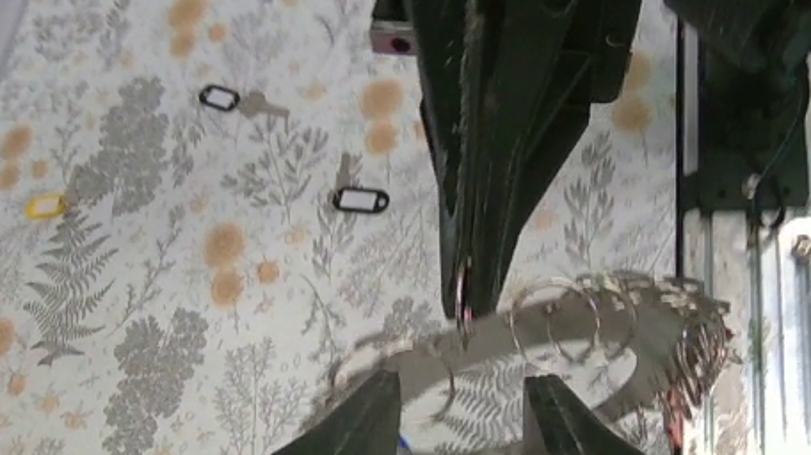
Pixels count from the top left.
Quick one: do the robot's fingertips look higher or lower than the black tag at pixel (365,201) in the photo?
The robot's fingertips are lower in the photo.
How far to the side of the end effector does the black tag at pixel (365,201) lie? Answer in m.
0.082 meters left, roughly.
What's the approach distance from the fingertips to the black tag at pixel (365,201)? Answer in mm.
337 millimeters from the fingertips.
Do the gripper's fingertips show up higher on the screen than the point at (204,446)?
Yes.
